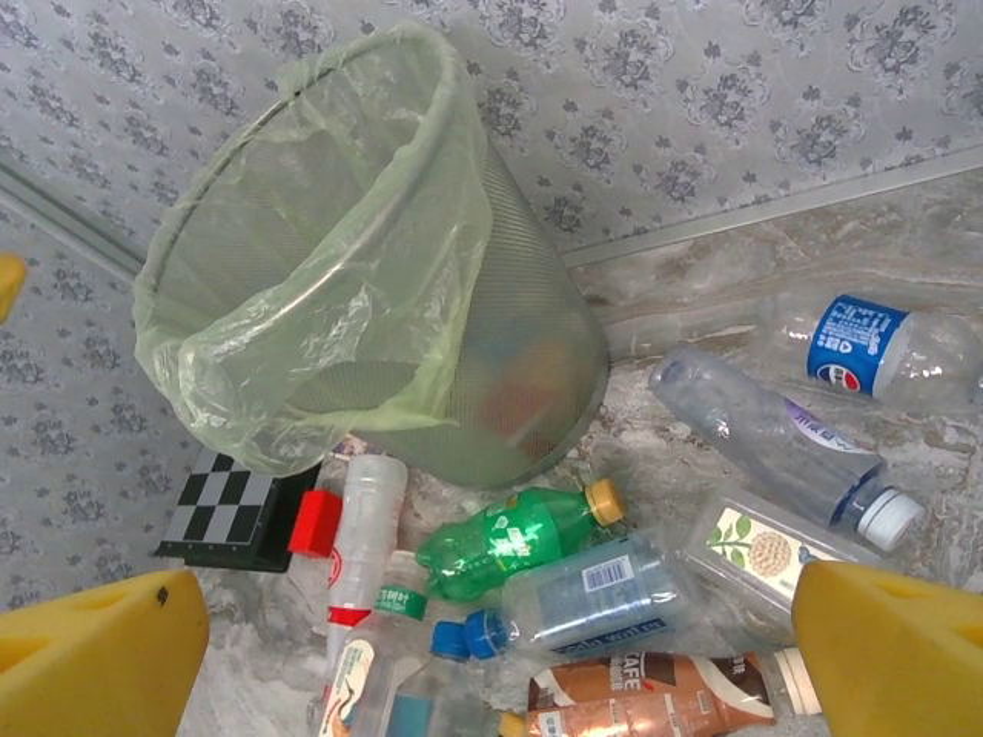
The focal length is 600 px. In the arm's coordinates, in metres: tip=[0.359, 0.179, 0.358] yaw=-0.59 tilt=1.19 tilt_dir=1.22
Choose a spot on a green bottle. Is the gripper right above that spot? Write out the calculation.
Green bottle: at (515, 541)
Going straight down, the gripper lands: below the image
Gap right in the image ≈ -0.149 m
Gap up in the image ≈ 0.140 m
Image right, in the arm's axes = (cos(yaw), sin(yaw)) = (cos(-0.59), sin(-0.59)) = (0.831, -0.556)
Image up, in the arm's axes = (-sin(yaw), cos(yaw)) = (0.556, 0.831)
Move = gap right × image right + gap up × image up = -0.149 × (0.831, -0.556) + 0.140 × (0.556, 0.831) = (-0.046, 0.199) m
New position = tip + move = (0.359, 0.179) + (-0.046, 0.199) = (0.313, 0.378) m
Length of the move = √((-0.046)² + 0.199²) = 0.204 m
Lined up (within 0.02 m)? 0.204 ≥ 0.02, so no
